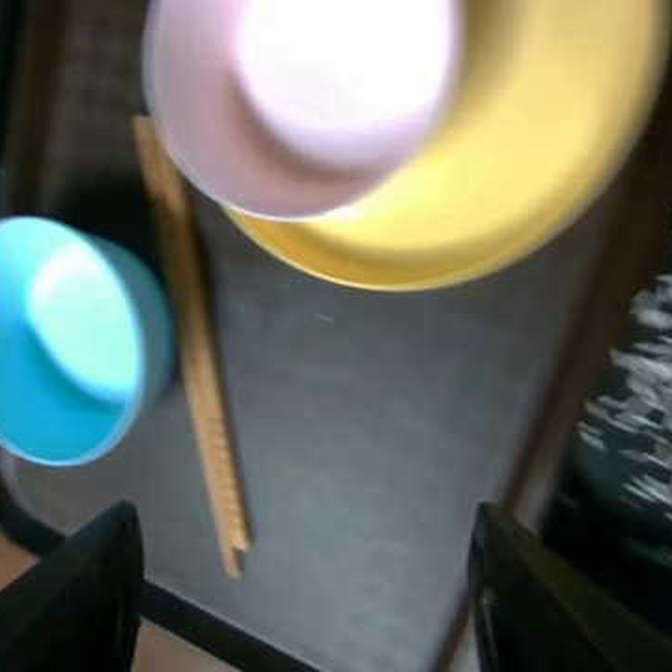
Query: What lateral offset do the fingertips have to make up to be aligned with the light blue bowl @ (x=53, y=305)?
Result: 13.8cm left.
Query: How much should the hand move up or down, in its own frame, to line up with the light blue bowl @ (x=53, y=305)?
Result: 5.4cm down.
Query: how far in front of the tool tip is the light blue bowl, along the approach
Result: 23.9cm.
